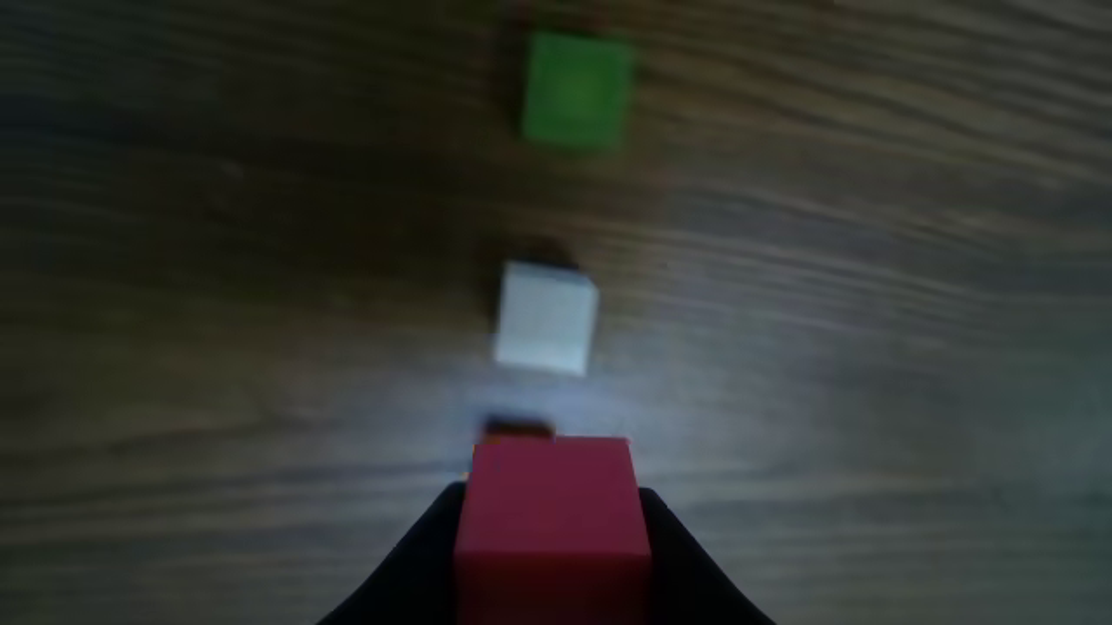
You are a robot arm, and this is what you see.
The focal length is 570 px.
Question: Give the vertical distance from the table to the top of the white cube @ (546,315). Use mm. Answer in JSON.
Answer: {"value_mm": 25}

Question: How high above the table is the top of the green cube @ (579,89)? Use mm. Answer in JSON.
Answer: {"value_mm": 28}

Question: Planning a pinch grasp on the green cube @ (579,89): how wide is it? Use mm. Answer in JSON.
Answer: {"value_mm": 26}

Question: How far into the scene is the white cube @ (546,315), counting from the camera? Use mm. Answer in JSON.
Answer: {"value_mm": 161}

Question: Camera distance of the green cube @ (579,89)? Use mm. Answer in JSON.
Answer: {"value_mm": 145}

